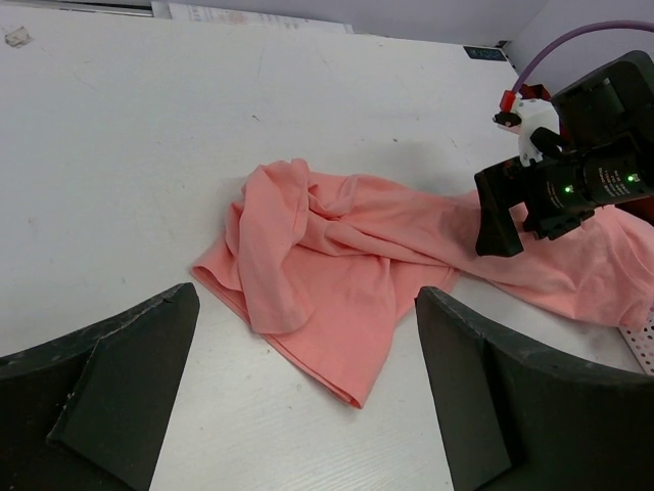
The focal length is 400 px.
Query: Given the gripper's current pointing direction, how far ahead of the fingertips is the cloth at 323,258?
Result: About 190mm.
